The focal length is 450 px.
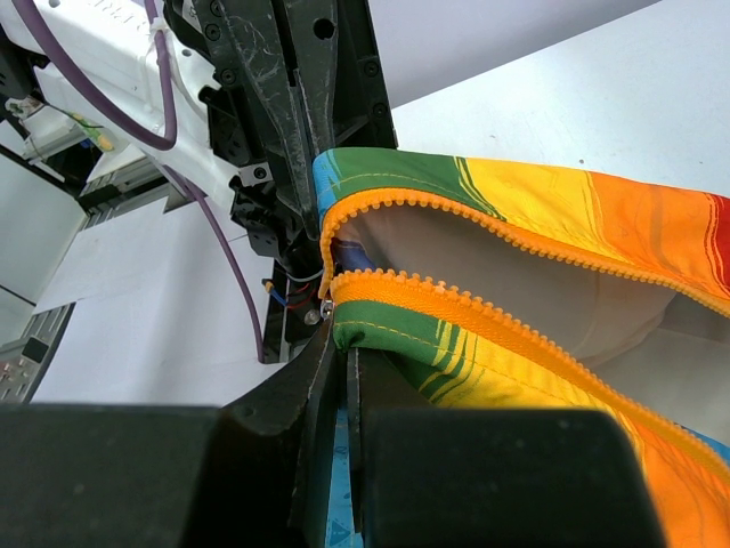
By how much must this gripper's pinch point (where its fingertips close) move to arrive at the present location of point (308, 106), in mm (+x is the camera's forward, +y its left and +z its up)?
(16, 15, 81)

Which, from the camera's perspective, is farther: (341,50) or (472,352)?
(341,50)

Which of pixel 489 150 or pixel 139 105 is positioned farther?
pixel 489 150

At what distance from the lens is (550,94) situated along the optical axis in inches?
21.78

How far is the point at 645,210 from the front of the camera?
6.43 inches

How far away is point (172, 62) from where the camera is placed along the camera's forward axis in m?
0.33

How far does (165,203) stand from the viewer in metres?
0.81

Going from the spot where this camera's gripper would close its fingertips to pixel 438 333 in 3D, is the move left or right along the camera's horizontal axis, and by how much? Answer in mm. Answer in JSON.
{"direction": "right", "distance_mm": 25}

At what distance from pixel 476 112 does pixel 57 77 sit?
466 mm

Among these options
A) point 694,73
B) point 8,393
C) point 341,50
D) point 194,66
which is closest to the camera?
point 341,50

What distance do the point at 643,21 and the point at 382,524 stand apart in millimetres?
733

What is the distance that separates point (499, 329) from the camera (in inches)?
4.89

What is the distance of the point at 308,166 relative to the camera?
0.16m

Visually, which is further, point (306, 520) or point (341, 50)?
point (341, 50)

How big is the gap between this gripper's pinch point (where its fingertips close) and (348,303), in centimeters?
2.9

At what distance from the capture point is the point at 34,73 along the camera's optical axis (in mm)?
373

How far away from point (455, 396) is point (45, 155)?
5.253ft

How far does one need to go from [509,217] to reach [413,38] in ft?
1.93

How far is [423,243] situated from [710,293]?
0.323 feet

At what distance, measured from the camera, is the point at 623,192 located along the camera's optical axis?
0.544 ft

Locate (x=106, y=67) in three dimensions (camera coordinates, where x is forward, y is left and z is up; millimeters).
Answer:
(335, 197, 162)

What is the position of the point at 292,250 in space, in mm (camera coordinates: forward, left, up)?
(455, 74, 31)

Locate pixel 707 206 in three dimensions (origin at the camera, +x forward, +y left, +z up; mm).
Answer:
(164, -128, 28)

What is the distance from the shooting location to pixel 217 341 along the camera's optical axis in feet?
1.74

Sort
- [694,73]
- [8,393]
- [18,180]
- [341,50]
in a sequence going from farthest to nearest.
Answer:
[18,180] > [8,393] > [694,73] > [341,50]

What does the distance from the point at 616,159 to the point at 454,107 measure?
0.25m

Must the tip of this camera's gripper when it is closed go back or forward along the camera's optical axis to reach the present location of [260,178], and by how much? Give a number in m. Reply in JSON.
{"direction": "forward", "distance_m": 0.224}
